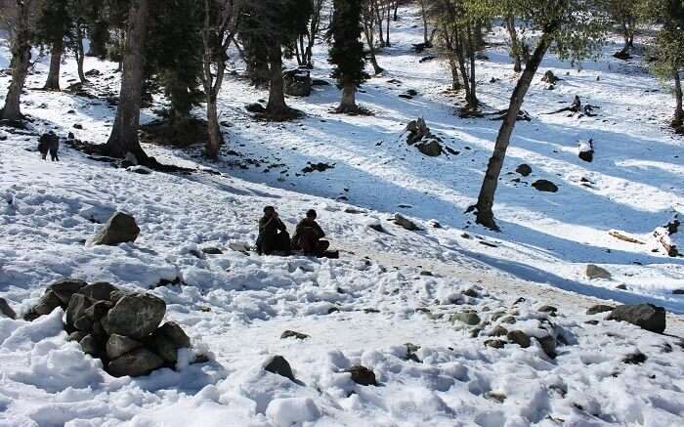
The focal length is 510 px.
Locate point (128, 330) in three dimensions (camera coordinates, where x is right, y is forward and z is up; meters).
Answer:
(-2.04, 4.85, -1.12)

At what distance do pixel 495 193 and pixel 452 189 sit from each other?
74.1 inches

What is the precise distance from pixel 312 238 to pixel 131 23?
1247cm

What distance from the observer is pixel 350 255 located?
11508 mm

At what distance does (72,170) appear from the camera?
14.0 meters

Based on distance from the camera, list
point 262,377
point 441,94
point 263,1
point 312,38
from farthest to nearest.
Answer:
1. point 312,38
2. point 441,94
3. point 263,1
4. point 262,377

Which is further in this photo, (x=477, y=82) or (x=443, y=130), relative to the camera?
(x=477, y=82)

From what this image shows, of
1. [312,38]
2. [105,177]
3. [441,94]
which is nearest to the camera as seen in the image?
[105,177]

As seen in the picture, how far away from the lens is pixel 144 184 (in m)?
14.6

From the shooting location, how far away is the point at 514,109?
16.3 metres

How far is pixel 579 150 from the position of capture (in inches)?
1010

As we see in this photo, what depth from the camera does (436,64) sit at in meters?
46.3

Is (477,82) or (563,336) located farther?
(477,82)

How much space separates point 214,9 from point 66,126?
32.6 feet

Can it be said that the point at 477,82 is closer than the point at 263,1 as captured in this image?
No

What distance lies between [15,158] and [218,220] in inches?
270

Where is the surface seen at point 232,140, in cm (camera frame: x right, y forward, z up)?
(-597, 2762, 398)

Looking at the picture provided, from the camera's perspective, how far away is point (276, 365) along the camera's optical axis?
185 inches

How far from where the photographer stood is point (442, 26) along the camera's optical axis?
1448 inches

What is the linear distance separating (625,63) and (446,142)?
72.8ft

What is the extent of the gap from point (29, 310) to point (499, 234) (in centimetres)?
1554

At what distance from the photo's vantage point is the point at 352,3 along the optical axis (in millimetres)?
34531

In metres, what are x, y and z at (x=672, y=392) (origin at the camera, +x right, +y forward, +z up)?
(3.34, 5.14, -1.81)
